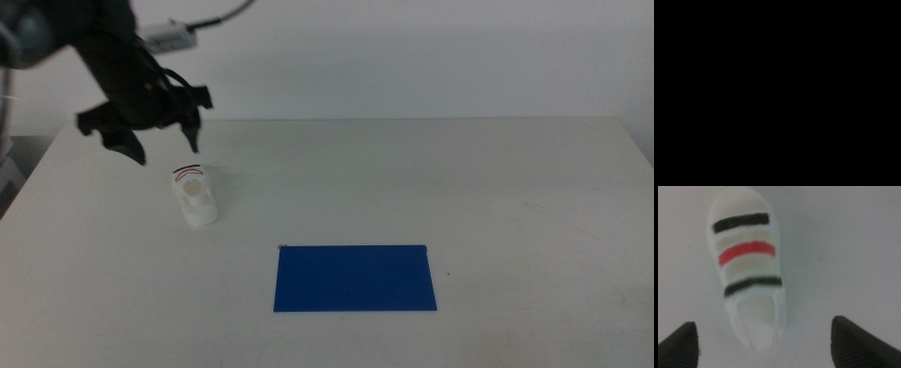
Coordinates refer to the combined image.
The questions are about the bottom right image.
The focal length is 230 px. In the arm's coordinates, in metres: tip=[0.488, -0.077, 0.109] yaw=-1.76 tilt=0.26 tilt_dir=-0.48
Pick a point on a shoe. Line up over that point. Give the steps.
Shoe: pixel (747, 272)
Spot straight below the gripper: (760, 305)
Gap right in the image: about -0.009 m
Gap up in the image: about 0.029 m
Image right, in the arm's axes = (cos(yaw), sin(yaw)) = (cos(-1.76), sin(-1.76)) = (-0.188, -0.982)
Image up, in the arm's axes = (-sin(yaw), cos(yaw)) = (0.982, -0.188)
Move = gap right * image right + gap up * image up = -0.009 * (-0.188, -0.982) + 0.029 * (0.982, -0.188) = (0.030, 0.003) m
New position = tip + move = (0.488, -0.077) + (0.030, 0.003) = (0.518, -0.074) m
Distance to move = sqrt(0.030^2 + 0.003^2) = 0.030 m
Already lined up (within 0.02 m)? 0.030 >= 0.02, so no
